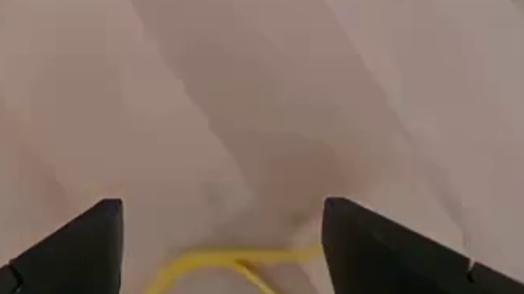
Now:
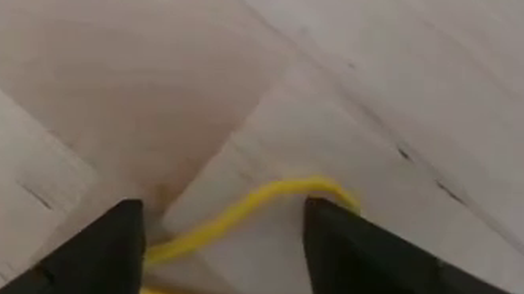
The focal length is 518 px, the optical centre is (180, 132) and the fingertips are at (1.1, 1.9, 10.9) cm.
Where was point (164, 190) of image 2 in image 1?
[298, 217]
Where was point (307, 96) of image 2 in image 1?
[408, 175]
